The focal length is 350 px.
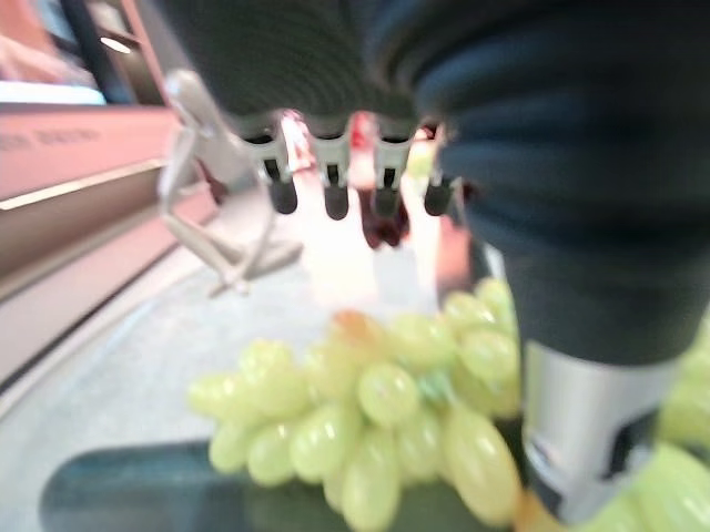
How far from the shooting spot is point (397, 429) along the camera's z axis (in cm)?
11.8

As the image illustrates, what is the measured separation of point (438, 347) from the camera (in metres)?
0.120

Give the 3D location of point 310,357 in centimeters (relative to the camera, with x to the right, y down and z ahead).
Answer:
(-2.0, 2.7, 13.1)

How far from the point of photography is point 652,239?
0.041 metres

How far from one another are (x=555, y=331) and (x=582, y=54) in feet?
0.121

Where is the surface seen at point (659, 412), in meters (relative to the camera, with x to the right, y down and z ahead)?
(0.043, 0.019, 0.050)

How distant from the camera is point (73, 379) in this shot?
9.98 inches

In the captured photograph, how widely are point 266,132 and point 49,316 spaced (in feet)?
4.455

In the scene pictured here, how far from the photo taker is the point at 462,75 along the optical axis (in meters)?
0.051

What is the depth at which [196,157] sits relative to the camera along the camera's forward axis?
30.8 cm

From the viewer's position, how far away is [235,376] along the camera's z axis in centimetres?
13.4

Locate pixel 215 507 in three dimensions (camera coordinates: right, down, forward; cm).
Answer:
(-5.8, 8.8, 13.6)

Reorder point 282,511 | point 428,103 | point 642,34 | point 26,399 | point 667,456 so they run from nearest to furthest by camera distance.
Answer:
point 642,34 → point 428,103 → point 667,456 → point 282,511 → point 26,399

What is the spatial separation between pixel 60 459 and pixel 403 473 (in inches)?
7.50

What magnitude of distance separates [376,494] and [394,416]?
0.024 metres

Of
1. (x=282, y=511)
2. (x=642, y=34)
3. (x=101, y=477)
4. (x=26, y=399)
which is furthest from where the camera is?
(x=26, y=399)

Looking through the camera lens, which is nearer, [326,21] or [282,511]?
[326,21]

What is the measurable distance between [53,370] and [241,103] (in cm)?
30.6

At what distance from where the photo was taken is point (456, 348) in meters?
0.122

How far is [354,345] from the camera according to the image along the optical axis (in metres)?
0.124

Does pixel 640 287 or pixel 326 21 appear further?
pixel 326 21

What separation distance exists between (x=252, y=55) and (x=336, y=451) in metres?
0.111

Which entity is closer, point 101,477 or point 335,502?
point 335,502
